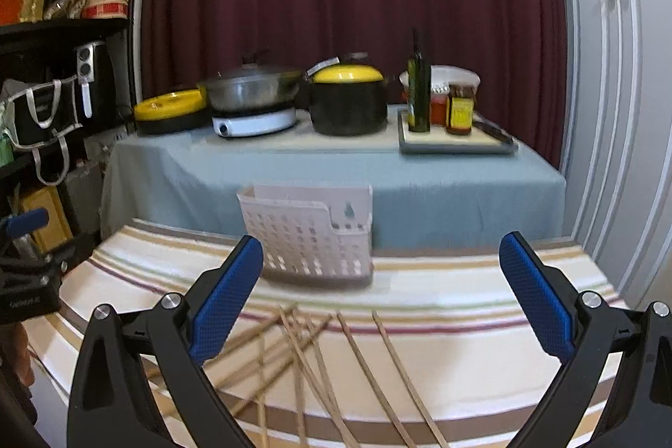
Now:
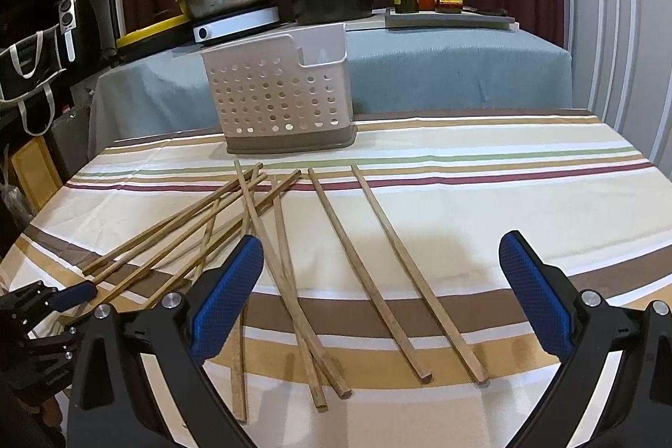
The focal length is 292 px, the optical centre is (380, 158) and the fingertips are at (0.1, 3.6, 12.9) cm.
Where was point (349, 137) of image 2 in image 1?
[368, 279]
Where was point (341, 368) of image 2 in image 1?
out of view
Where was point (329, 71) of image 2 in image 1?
[357, 238]
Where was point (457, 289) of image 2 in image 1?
[449, 416]
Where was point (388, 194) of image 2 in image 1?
[402, 341]
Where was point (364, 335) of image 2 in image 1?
[387, 444]
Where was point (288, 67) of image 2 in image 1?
[322, 229]
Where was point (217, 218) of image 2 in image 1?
[265, 351]
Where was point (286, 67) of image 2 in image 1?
[319, 229]
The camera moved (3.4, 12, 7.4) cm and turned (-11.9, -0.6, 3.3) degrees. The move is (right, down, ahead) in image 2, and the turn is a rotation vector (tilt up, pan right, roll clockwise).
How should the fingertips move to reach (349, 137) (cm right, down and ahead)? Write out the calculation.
In image 1: (368, 279)
Lens distortion: too large to triangulate
Estimated depth ≈ 36.1 cm
Right of the camera = (x - centre x) × depth / focal length = (349 - 380) × 36.1 / 292 = -3.8 cm
Down from the camera = (y - centre y) × depth / focal length = (137 - 158) × 36.1 / 292 = -2.6 cm
From the fingertips = (right, down, depth) - fingertips = (-3.8, -2.6, 36.1) - (0.1, 3.6, 12.9) = (-3.9, -6.2, 23.2) cm
Would closing now pinch that exact spot? no
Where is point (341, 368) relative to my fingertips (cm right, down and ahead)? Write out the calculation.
In image 1: out of view, so can't triangulate
Estimated depth ≈ 13.0 cm
Right of the camera ≈ -2.1 cm
Down from the camera ≈ 11.6 cm
From the fingertips = (right, down, depth) - fingertips = (-2.1, 11.6, 13.0) - (0.1, 3.6, 12.9) = (-2.2, 8.0, 0.1) cm
Would closing now pinch that exact spot? no
